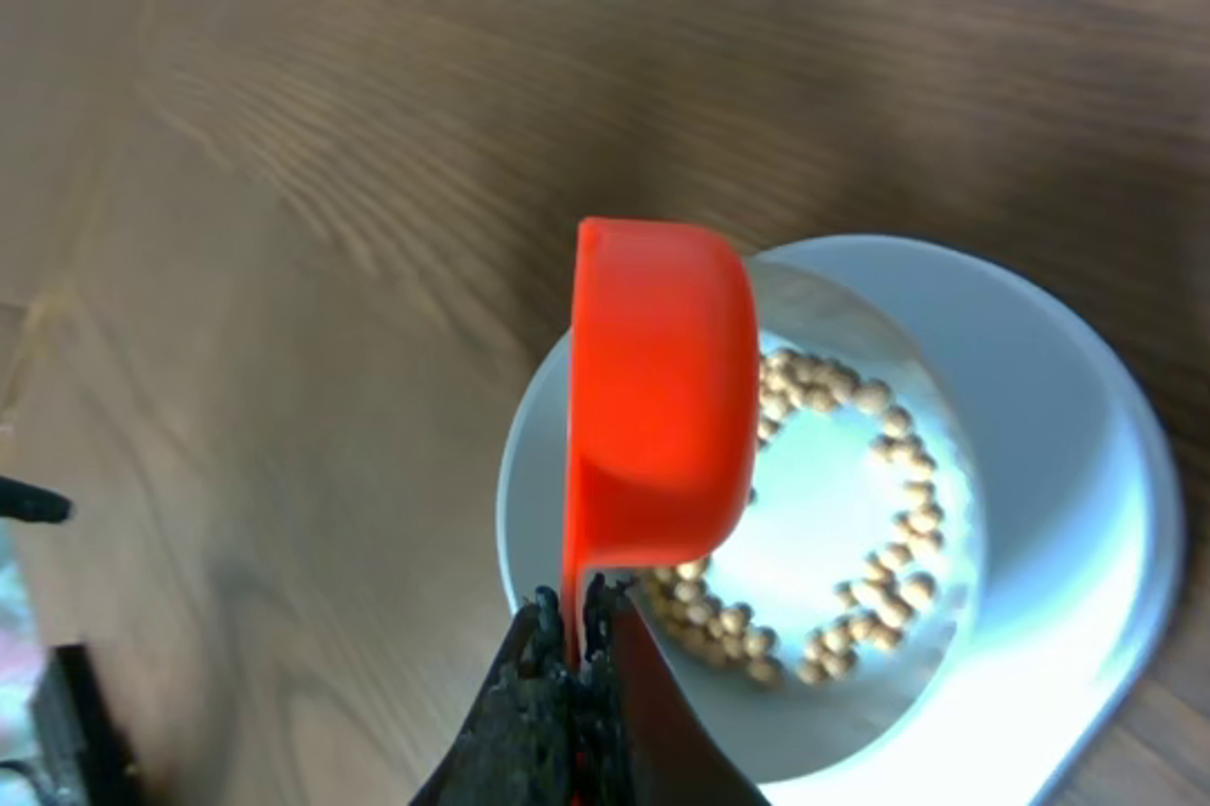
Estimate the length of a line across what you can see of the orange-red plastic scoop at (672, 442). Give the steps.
Real size ≈ 2.6 cm
Opposite edges: (569, 438), (753, 446)
Size in the image = √((753 - 569)² + (446 - 438)²) = 184 px
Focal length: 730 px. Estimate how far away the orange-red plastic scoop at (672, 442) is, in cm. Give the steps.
Depth = focal length × real size / size in the image = 730 × 2.6 / 184 = 10.3 cm
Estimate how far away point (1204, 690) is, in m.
0.17
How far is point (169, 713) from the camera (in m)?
0.47
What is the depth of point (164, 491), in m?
0.52
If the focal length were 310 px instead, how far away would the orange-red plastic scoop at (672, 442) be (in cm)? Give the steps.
Depth = focal length × real size / size in the image = 310 × 2.6 / 184 = 4.4 cm
